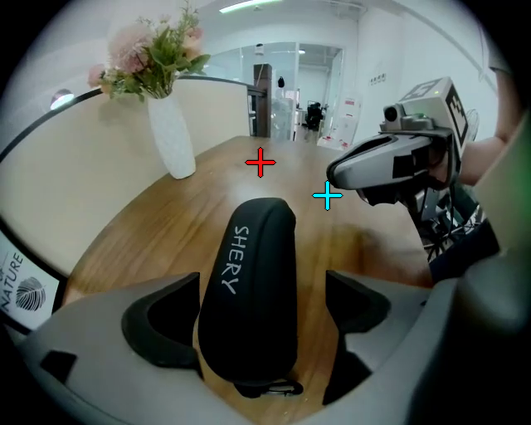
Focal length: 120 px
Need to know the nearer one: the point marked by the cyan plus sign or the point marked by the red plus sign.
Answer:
point marked by the cyan plus sign
